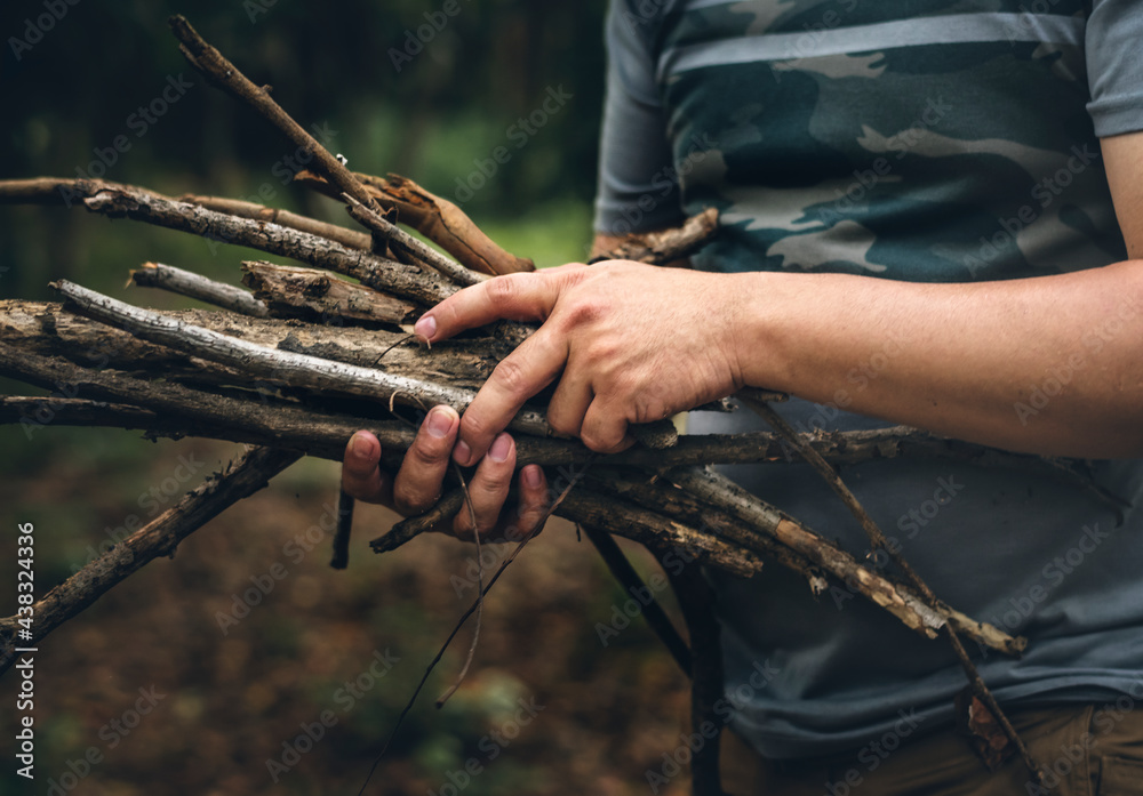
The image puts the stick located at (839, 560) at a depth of 43.9 cm.
